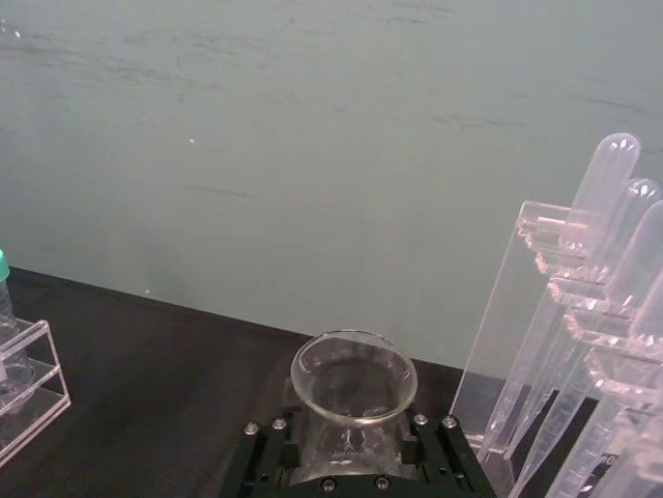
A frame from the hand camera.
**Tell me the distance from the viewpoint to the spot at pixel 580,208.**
17.8 centimetres.

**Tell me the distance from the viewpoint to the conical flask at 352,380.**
15.6 centimetres.

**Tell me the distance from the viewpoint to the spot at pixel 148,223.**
82.9 centimetres.

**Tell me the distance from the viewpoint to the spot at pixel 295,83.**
63.5 centimetres.

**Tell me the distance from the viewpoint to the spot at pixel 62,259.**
93.8 centimetres.

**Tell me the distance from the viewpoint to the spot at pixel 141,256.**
87.7 centimetres.

